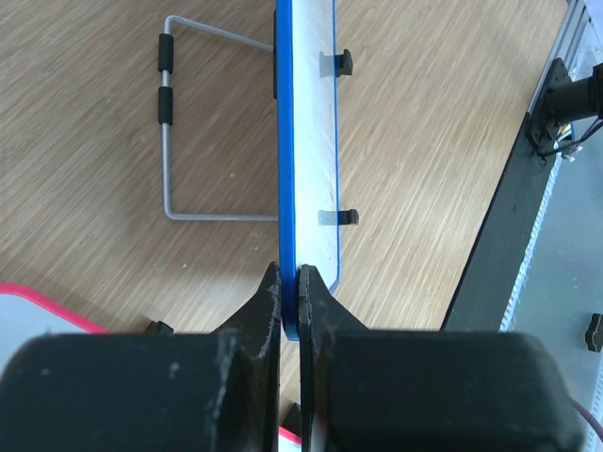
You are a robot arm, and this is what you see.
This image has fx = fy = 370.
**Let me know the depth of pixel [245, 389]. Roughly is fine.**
2 inches

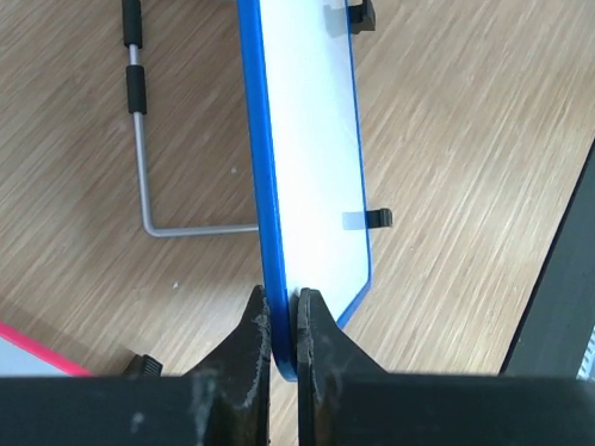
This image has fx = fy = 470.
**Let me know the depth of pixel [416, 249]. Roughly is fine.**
15 inches

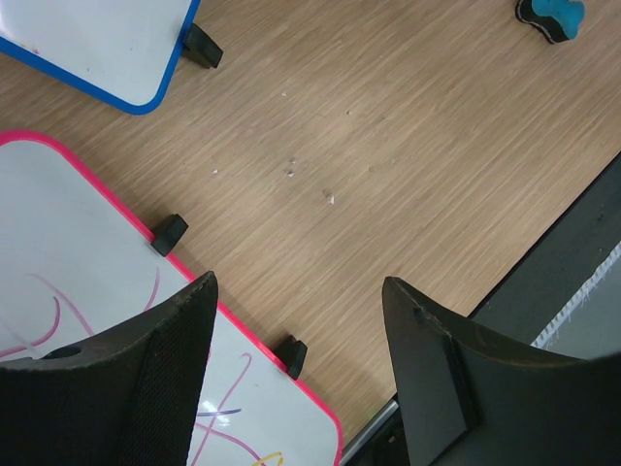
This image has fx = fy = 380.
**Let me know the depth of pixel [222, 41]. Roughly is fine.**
11 inches

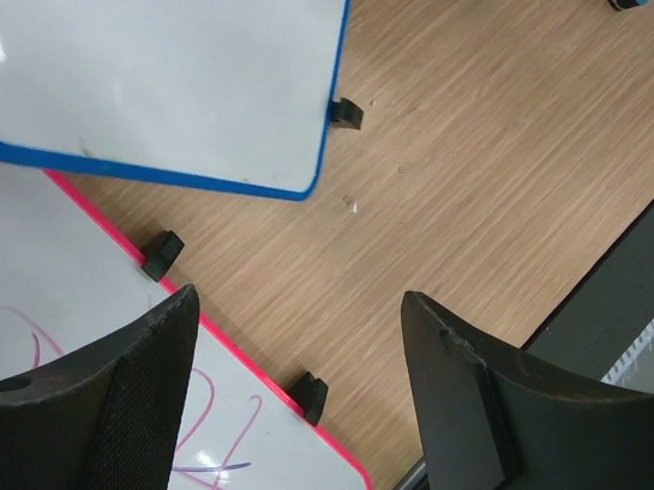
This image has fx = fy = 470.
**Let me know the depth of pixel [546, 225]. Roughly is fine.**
17 inches

